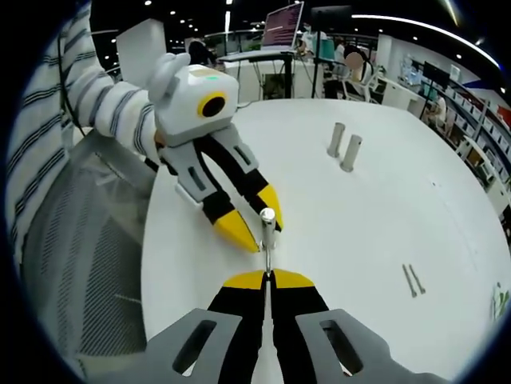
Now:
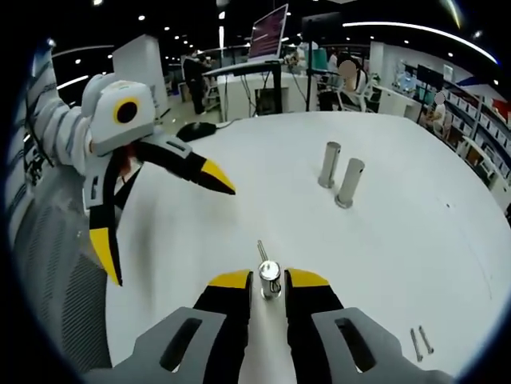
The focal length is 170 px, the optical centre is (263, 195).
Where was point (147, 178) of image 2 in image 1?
hidden
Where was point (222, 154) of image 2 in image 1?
[247, 129]
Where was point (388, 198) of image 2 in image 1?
[381, 169]
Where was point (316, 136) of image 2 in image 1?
[325, 119]
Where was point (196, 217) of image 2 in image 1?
hidden
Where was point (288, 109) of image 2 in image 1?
[296, 93]
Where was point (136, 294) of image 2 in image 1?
[180, 236]
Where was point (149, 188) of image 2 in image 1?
hidden
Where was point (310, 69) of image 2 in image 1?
[318, 57]
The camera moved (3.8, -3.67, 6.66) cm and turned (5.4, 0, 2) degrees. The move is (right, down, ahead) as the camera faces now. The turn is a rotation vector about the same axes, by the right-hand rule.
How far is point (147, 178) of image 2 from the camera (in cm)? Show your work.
Match in image 1: hidden, so can't triangulate
Depth ~ 28.2 cm
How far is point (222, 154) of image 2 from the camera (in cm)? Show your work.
Match in image 1: (247, 129)
Lens distortion: small
Without the rotation = (247, 129) rotated by (-5.4, 0, -2) degrees = (246, 147)
Parallax in x = 246 - 222 = 24 px
Pixels from centre = 246 - 263 = -17 px
Depth = (focal length * move right - pixels from centre * move ahead) / parallax = (170 * 3.8 - (-17) * 6.66) / 24 = (646 - (-113.22)) / 24 = 759.22 / 24 = 31.6 cm
